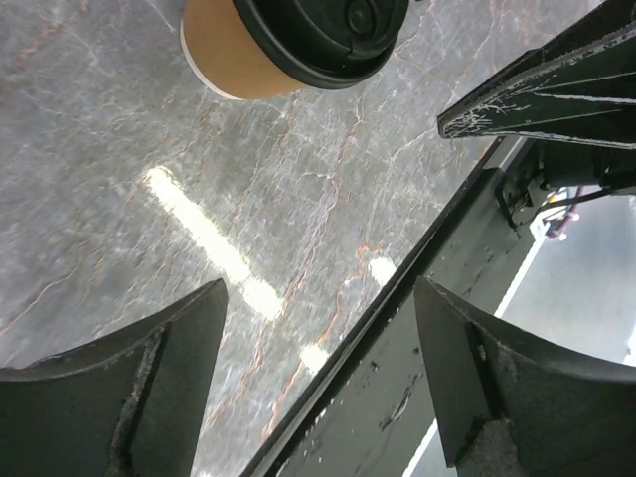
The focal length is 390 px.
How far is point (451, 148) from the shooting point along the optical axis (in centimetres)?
36.1

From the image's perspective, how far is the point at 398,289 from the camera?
328 millimetres

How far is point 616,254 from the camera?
2.094ft

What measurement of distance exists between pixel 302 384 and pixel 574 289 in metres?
0.458

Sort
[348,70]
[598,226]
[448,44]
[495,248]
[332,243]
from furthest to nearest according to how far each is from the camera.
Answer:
[598,226] > [495,248] > [448,44] > [332,243] > [348,70]

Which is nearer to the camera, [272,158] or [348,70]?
[348,70]

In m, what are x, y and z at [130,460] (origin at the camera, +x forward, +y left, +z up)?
(0.077, 0.039, -0.044)

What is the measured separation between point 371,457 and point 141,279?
0.753 feet

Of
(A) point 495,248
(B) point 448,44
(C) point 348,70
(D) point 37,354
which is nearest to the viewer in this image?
(C) point 348,70

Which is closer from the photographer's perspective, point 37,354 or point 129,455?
point 129,455

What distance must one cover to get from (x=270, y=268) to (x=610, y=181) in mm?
351

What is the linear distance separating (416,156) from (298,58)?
0.204 m

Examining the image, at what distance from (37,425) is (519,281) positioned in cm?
47.1

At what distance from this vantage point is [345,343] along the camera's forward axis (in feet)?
0.964

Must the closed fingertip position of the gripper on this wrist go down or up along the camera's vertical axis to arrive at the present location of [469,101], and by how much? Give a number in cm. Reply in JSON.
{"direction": "up", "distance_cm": 7.4}

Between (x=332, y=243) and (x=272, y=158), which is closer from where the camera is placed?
(x=272, y=158)

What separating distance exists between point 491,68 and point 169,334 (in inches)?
16.41

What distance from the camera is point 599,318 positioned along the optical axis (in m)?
0.605

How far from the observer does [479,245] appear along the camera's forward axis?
1.283ft

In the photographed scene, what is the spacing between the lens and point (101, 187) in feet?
0.629

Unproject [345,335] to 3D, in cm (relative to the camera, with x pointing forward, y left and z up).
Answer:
(29.3, -1.6, -7.2)

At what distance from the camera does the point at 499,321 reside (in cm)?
10.0

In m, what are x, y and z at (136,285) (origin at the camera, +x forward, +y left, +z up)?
(0.203, 0.098, -0.024)

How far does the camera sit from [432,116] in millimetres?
342

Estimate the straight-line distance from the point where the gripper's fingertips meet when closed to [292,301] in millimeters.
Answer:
117

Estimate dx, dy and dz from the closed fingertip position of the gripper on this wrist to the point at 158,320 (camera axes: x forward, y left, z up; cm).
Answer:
(-4.8, 4.2, -0.2)

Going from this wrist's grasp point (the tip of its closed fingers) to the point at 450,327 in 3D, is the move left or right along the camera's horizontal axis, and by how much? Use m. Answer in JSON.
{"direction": "right", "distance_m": 0.037}
